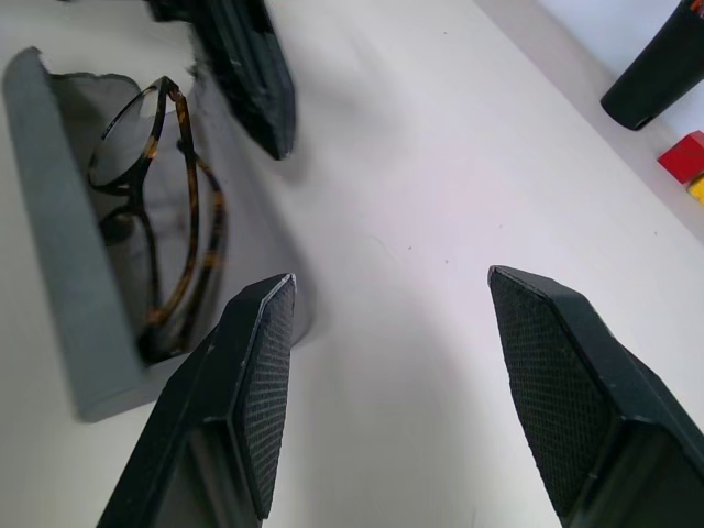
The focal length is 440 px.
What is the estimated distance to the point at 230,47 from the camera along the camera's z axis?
0.530ft

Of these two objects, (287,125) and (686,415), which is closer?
(686,415)

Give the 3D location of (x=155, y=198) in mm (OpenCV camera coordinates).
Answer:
(-90, -31, 203)

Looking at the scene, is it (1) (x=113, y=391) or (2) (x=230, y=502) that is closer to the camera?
(2) (x=230, y=502)

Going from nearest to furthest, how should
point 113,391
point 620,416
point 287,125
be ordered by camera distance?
point 620,416, point 113,391, point 287,125

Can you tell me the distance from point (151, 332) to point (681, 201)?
54.0cm

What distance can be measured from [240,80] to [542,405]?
152mm

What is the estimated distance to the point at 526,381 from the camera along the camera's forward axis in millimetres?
82

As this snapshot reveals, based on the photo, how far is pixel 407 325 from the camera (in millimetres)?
217

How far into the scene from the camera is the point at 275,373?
0.078 m

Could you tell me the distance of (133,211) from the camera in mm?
195

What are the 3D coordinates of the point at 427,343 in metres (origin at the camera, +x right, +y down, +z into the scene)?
(0.040, 0.039, 0.214)

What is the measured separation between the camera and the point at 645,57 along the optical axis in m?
0.483

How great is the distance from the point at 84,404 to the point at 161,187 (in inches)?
4.17

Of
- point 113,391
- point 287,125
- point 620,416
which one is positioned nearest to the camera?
point 620,416

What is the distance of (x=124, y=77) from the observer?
0.236 meters

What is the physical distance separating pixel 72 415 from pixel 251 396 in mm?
112

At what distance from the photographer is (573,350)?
6.5cm

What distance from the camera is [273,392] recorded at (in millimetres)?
77

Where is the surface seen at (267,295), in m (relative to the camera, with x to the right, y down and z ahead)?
(-0.015, 0.006, 0.081)

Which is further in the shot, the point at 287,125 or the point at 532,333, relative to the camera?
the point at 287,125

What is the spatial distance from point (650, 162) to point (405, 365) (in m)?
0.471

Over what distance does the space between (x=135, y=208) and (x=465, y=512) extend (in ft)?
0.617
